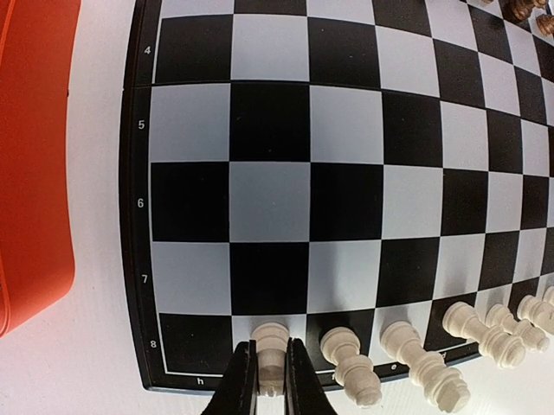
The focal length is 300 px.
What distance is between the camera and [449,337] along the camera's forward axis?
0.125 m

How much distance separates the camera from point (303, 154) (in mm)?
114

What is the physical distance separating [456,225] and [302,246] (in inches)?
3.00

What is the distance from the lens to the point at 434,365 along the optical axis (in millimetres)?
87

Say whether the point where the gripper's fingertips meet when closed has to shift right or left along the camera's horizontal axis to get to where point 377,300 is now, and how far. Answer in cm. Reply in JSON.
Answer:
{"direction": "right", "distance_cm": 4.9}

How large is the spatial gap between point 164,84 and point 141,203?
0.162 feet

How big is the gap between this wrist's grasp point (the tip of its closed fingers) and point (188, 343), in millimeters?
43

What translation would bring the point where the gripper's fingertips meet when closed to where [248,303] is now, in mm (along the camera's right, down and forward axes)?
(-8, -11, 24)

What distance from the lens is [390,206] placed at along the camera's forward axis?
11.8 centimetres

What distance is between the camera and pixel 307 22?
110mm

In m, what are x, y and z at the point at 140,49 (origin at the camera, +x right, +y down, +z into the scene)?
(-0.055, -0.066, 0.107)

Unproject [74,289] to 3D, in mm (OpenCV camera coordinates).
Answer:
(-102, 45, 127)

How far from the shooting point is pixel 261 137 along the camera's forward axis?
11.2 cm

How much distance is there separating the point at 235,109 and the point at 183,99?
0.021m

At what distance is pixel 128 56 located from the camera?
4.22 inches

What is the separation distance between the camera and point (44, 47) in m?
0.094

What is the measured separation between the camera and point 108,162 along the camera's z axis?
0.405 feet

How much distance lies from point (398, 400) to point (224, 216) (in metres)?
0.157

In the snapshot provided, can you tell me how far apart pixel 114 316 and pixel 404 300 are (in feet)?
0.466

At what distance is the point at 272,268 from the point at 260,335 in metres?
0.028

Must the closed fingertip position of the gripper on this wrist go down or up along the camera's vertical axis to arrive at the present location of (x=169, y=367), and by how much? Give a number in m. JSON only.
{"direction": "down", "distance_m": 0.023}

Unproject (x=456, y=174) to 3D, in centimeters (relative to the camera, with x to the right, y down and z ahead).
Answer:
(8.8, -1.4, 11.9)
